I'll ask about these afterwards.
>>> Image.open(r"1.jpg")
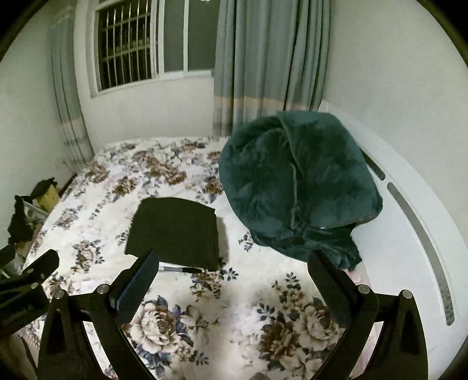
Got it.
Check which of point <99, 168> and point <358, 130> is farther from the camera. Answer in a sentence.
Given point <99, 168> and point <358, 130>, the farther one from the lens is point <99, 168>.
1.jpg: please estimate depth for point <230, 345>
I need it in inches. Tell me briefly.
The scene depth at point <230, 345> is 16.4 inches.
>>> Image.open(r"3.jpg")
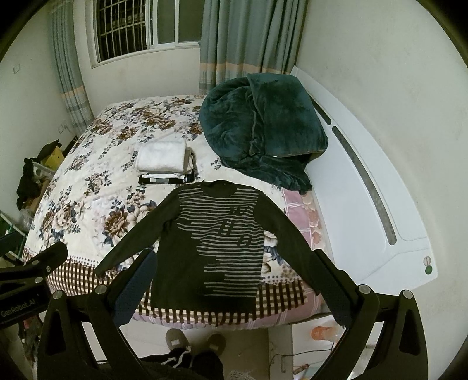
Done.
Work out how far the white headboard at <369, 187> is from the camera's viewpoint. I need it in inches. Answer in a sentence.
From the lens, the white headboard at <369, 187> is about 22.8 inches away.
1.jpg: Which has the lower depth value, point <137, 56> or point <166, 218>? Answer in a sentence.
Between point <137, 56> and point <166, 218>, the one that comes first in depth is point <166, 218>.
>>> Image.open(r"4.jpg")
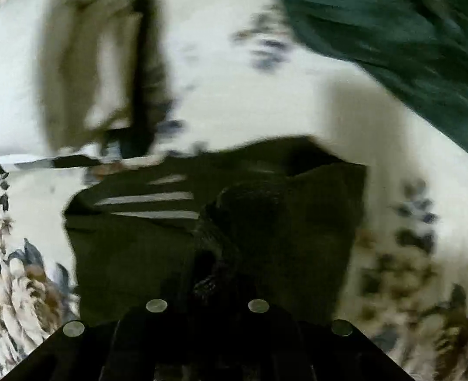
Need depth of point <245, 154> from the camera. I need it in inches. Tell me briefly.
The distance between the lens and point <245, 154> is 10.9 inches.
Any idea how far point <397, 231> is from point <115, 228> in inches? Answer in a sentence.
The direct distance between point <397, 231> and point <115, 228> works out to 12.5 inches.
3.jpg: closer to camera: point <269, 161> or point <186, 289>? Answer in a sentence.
Of point <269, 161> and point <186, 289>, the one in front from the camera's view is point <186, 289>.
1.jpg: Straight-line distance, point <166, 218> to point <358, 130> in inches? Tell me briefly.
The Euclidean distance from point <166, 218> to point <358, 130> measures 40.7 inches.
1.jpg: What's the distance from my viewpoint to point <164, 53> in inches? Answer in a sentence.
The estimated depth of point <164, 53> from the camera is 43.9 inches.
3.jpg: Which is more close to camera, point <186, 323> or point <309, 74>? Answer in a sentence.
Looking at point <186, 323> and point <309, 74>, what sits nearer the lens is point <186, 323>.
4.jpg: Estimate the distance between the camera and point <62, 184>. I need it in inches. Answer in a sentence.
Seen from the camera, point <62, 184> lies at a depth of 12.1 inches.
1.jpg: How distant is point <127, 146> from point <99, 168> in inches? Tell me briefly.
The estimated distance from point <127, 146> to point <99, 168> is 12.4 inches.
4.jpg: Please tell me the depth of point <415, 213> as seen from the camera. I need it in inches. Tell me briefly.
Along the camera's viewing axis, point <415, 213> is 10.2 inches out.
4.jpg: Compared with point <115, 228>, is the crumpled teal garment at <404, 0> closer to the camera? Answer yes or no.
Yes.
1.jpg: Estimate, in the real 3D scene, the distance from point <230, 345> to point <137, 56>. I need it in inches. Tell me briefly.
The straight-line distance between point <230, 345> and point <137, 56> is 84.6 inches.
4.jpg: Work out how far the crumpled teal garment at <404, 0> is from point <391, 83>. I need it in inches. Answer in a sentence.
In the real scene, the crumpled teal garment at <404, 0> and point <391, 83> are separated by 3.6 inches, point to point.
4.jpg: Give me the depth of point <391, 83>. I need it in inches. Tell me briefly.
From the lens, point <391, 83> is about 9.1 inches away.
